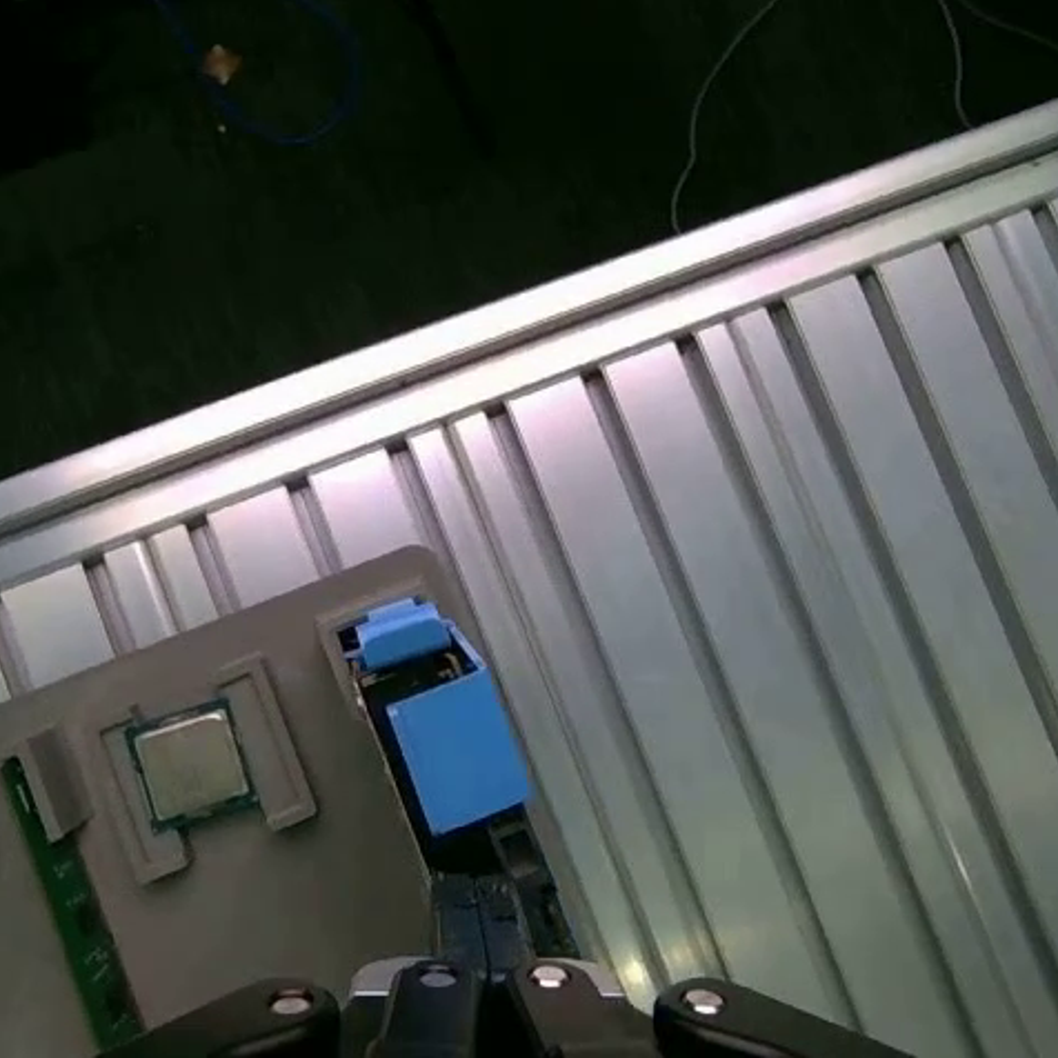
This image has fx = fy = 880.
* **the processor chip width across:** 0.03 metres
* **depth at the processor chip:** 0.30 metres
